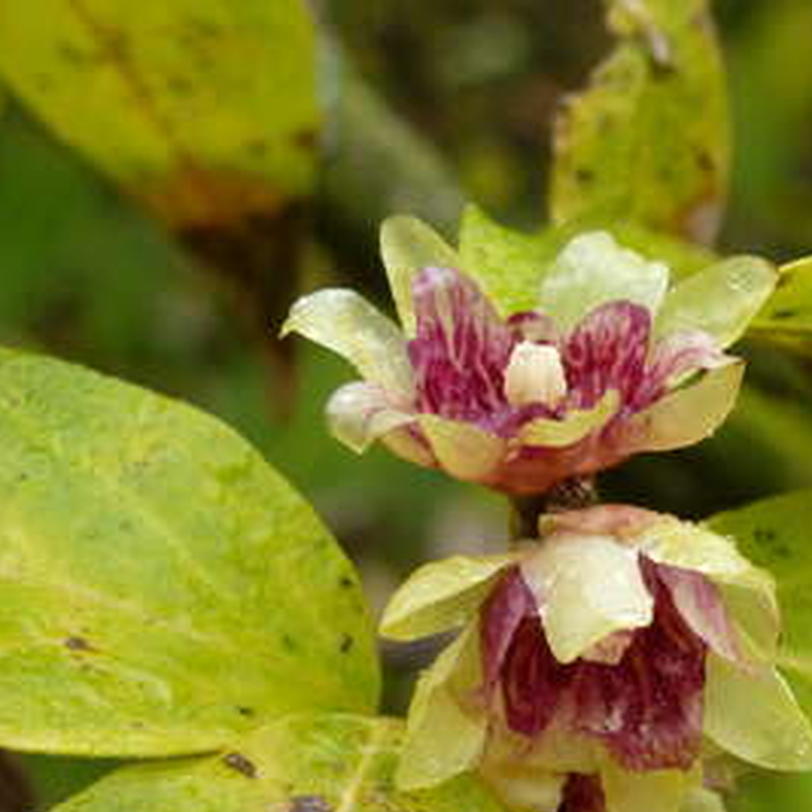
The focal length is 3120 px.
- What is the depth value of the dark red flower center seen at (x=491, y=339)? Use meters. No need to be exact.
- 0.16 m
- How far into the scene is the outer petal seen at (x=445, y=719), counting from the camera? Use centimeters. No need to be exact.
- 16 cm
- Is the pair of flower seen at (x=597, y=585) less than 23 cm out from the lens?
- yes
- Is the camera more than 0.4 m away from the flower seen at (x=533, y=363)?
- no
